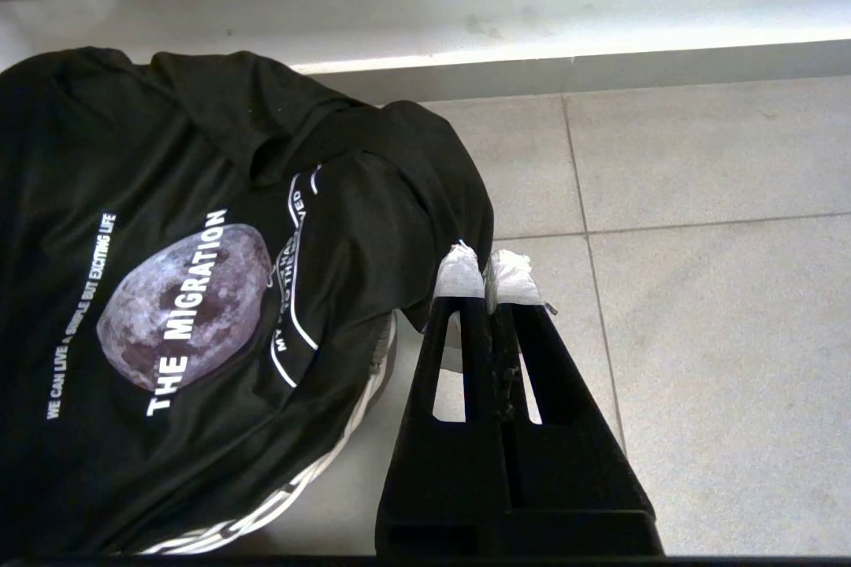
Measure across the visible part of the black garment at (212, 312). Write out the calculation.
Physical size ≈ 31.2 cm
Edges: (212, 56), (212, 523)
Apparent size = 523 − 56 = 467 px
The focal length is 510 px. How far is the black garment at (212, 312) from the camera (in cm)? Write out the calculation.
Distance = focal length × physical size ÷ apparent size = 510 × 31.2 ÷ 467 = 34.1 cm
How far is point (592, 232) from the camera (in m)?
0.694
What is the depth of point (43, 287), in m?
0.350
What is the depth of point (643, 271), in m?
0.675
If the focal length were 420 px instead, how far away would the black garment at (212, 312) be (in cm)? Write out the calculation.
Distance = focal length × physical size ÷ apparent size = 420 × 31.2 ÷ 467 = 28.1 cm
